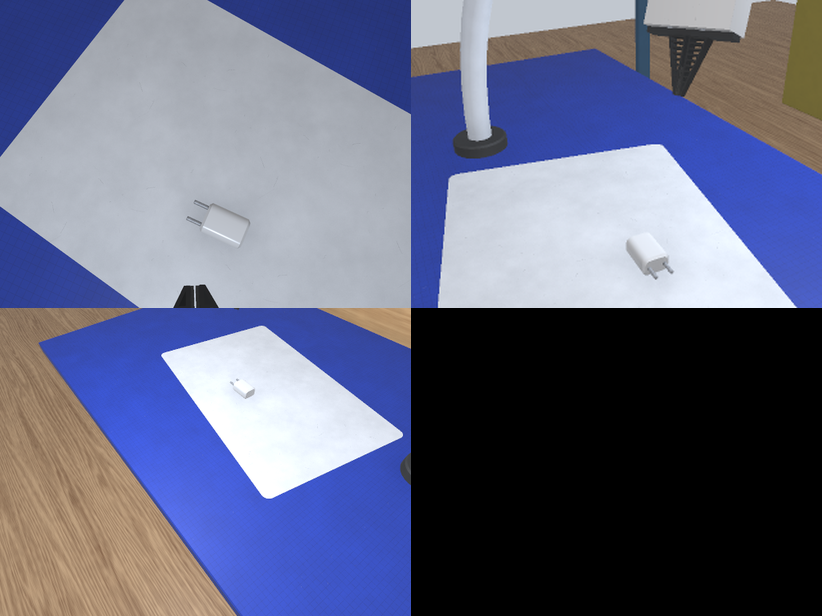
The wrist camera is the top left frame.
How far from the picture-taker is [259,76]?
1.160 ft

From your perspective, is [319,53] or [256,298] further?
[319,53]

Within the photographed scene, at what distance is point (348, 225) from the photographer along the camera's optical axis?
31.9 cm

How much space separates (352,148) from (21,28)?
1.432 feet

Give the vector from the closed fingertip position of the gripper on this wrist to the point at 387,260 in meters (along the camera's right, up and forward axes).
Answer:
(0.201, -0.056, 0.190)

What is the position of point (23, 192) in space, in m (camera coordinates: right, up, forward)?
(-0.208, -0.044, 0.330)

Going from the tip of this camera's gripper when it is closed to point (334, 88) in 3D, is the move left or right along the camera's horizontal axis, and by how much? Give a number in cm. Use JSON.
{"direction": "right", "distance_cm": 16.0}

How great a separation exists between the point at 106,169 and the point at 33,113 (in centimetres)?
11.5

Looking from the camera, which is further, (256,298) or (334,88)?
(334,88)

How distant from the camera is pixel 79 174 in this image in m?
0.333

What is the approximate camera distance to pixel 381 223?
0.319 meters

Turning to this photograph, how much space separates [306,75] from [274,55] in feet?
0.150

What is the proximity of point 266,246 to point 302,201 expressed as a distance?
0.064 metres

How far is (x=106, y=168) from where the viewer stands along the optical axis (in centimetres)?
33.4

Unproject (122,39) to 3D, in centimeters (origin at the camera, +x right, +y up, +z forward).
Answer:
(-10.6, 14.5, 36.6)

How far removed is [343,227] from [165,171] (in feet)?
0.678

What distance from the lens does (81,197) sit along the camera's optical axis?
1.076ft

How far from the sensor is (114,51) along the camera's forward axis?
0.362 metres

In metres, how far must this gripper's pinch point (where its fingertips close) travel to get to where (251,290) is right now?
0.212

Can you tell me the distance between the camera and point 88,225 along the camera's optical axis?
322 millimetres

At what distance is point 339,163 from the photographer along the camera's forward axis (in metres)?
0.332

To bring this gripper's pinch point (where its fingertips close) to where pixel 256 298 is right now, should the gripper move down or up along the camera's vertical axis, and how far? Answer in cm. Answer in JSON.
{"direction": "down", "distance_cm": 9.5}

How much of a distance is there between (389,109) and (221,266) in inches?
10.58

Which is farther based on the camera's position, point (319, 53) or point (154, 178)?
point (319, 53)

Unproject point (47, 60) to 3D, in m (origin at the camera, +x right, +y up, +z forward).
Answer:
(-0.198, 0.117, 0.362)
